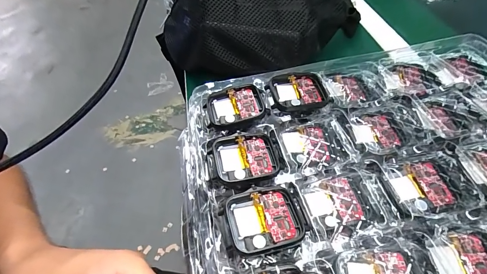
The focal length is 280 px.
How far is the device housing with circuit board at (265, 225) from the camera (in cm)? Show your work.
Edges: (231, 239), (305, 219)
Actual span ≈ 4.6 cm
Span in pixels = √((305 - 231)² + (239 - 219)²) = 77 px
Distance from the camera = focal length · actual span / span in pixels = 280 · 4.6 / 77 = 16.7 cm
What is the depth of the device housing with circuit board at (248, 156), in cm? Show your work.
Edges: (207, 163), (277, 154)
Actual span ≈ 4.9 cm
Span in pixels = √((277 - 207)² + (163 - 154)²) = 71 px
Distance from the camera = focal length · actual span / span in pixels = 280 · 4.9 / 71 = 19.3 cm
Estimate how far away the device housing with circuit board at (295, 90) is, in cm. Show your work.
Edges: (271, 93), (328, 93)
Actual span ≈ 4.7 cm
Span in pixels = 328 - 271 = 57 px
Distance from the camera = focal length · actual span / span in pixels = 280 · 4.7 / 57 = 23.1 cm
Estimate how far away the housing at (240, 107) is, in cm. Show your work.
Edges: (203, 107), (265, 107)
Actual span ≈ 4.9 cm
Span in pixels = 265 - 203 = 62 px
Distance from the camera = focal length · actual span / span in pixels = 280 · 4.9 / 62 = 22.1 cm
